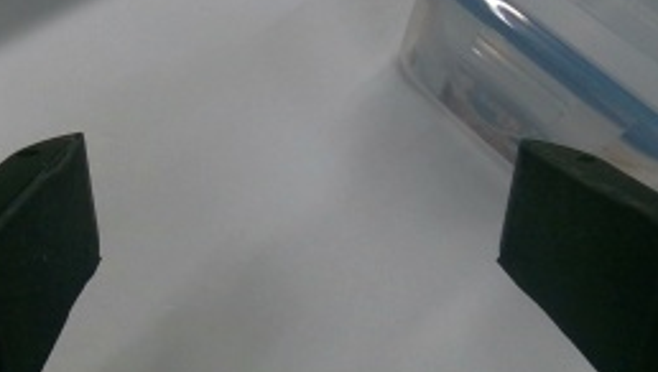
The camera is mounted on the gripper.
The nearer to the camera, of pixel (363, 256) and pixel (284, 36), is pixel (363, 256).
distance from pixel (105, 215) to pixel (363, 256) is roughly 7.3 centimeters
From the lens, pixel (427, 182) is about 16.9 centimeters away.
Pixel (284, 36) and pixel (350, 154) sit about 4.9 centimeters from each other.
From the lens, pixel (212, 365) is about 13.6 centimeters away.
The camera is separated from pixel (350, 154) by 17.0 centimeters.
By my estimate, pixel (631, 266) is 8.3 centimeters from the camera.
